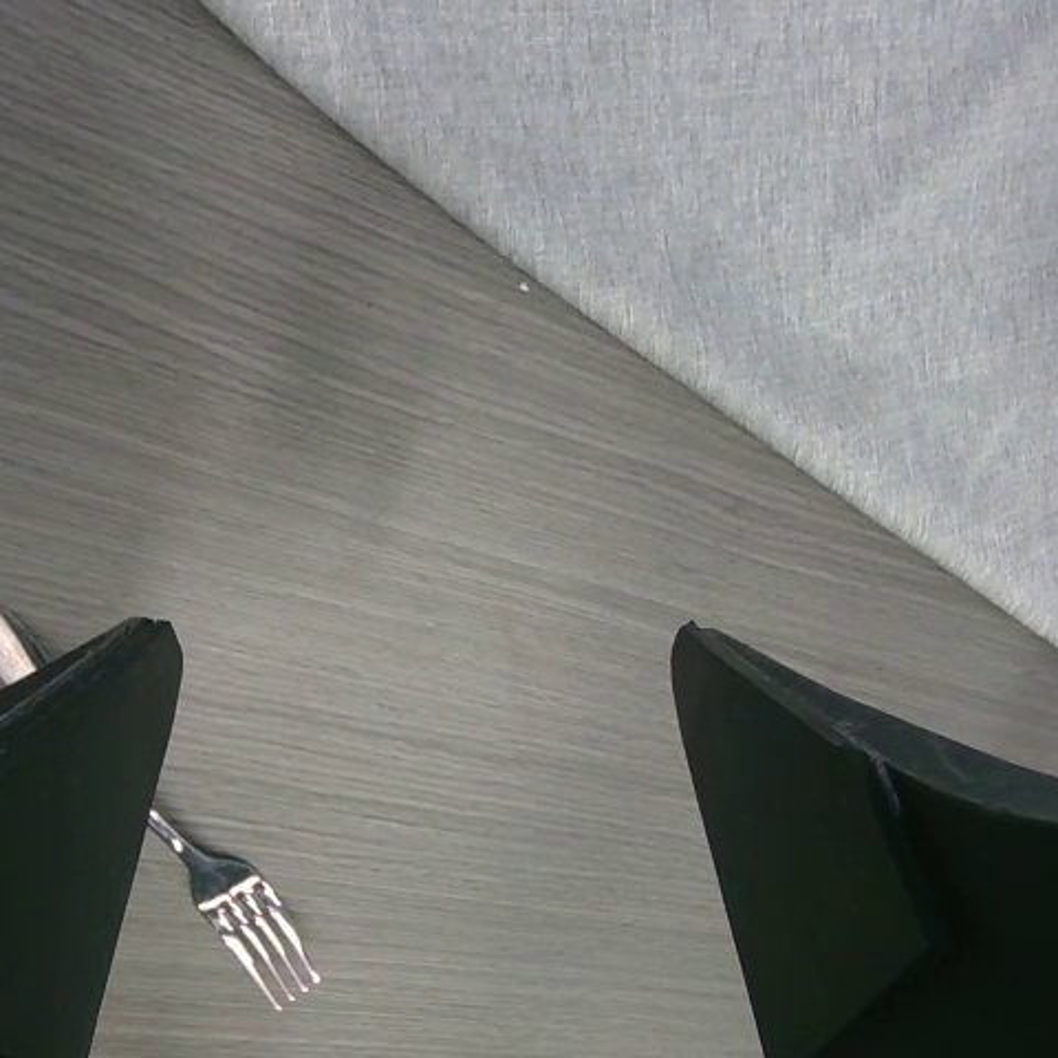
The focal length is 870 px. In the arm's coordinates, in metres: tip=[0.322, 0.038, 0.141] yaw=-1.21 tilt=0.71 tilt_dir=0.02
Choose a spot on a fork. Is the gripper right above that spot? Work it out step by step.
Fork: at (236, 902)
Where the gripper would land: (312, 507)
Gap right in the picture ≈ -0.029 m
Gap up in the picture ≈ -0.137 m
Picture right, in the arm's axes = (cos(yaw), sin(yaw)) = (cos(-1.21), sin(-1.21)) = (0.353, -0.936)
Picture up, in the arm's axes = (-sin(yaw), cos(yaw)) = (0.936, 0.353)
Move = gap right * picture right + gap up * picture up = -0.029 * (0.353, -0.936) + (-0.137) * (0.936, 0.353) = (-0.138, -0.021) m
Goal = tip + move = (0.322, 0.038) + (-0.138, -0.021) = (0.184, 0.017) m
Length of the move = sqrt((-0.138)^2 + (-0.021)^2) = 0.140 m
Lined up (within 0.02 m)? 0.140 >= 0.02, so no
